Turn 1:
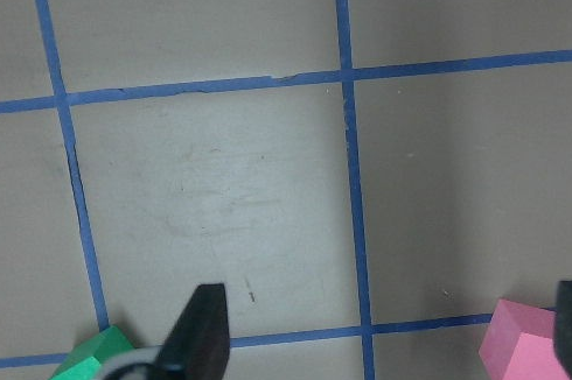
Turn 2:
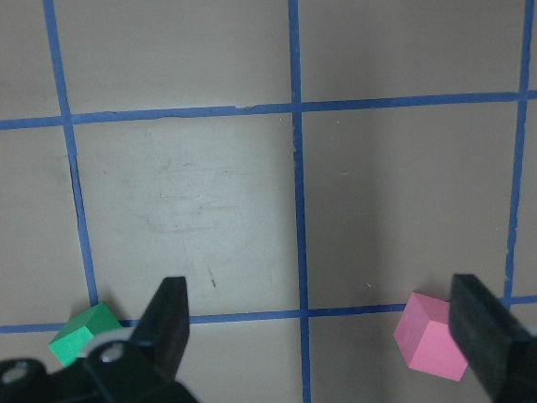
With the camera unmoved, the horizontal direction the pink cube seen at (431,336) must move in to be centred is left.
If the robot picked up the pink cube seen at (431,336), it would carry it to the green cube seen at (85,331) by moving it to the left in the frame.
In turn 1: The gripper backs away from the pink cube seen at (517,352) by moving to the left.
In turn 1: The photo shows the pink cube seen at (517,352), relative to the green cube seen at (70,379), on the right.
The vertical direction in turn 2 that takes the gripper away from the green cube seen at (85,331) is up.
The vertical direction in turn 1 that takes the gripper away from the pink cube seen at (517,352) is up.
